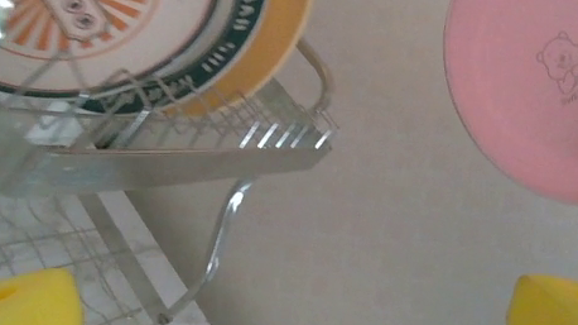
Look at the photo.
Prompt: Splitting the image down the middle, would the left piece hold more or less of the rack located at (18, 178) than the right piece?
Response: more

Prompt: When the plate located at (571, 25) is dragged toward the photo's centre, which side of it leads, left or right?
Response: left

